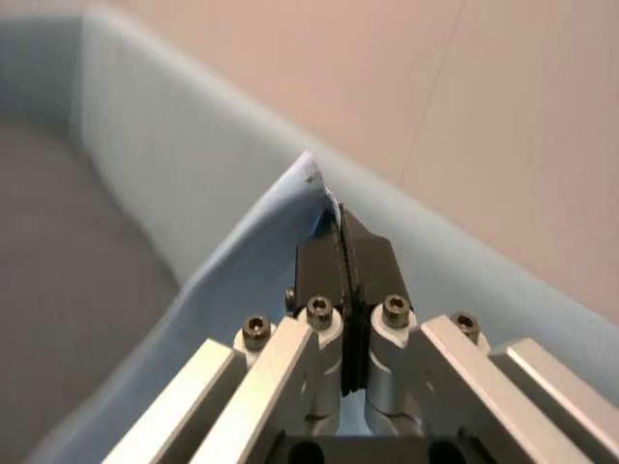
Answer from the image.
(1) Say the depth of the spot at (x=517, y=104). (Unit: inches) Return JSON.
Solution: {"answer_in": 18.3}
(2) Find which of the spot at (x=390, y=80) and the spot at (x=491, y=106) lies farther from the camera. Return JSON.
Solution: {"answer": "spot at (x=390, y=80)"}
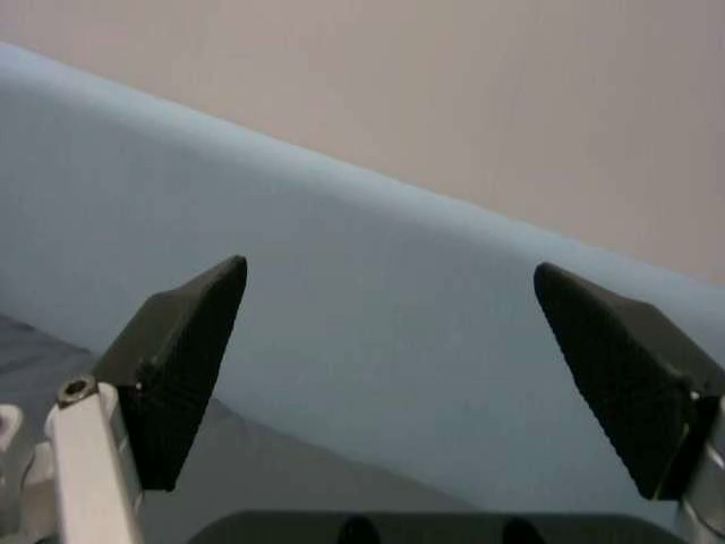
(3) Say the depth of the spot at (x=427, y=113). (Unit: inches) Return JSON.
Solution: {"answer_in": 25.7}
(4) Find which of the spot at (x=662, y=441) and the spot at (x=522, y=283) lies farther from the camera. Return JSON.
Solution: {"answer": "spot at (x=522, y=283)"}
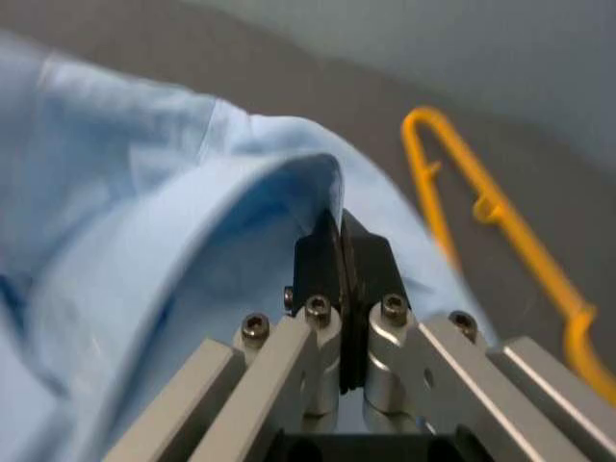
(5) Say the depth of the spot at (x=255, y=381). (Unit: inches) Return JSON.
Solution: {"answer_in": 2.6}
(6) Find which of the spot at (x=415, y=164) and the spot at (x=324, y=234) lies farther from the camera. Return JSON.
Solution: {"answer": "spot at (x=415, y=164)"}
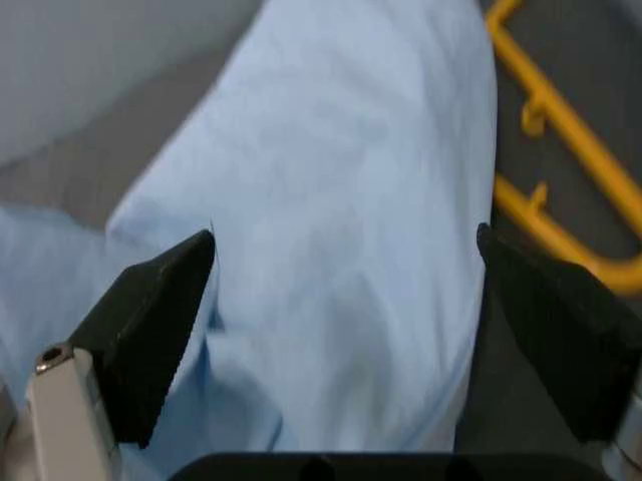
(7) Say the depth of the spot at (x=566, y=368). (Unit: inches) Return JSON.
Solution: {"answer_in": 3.1}
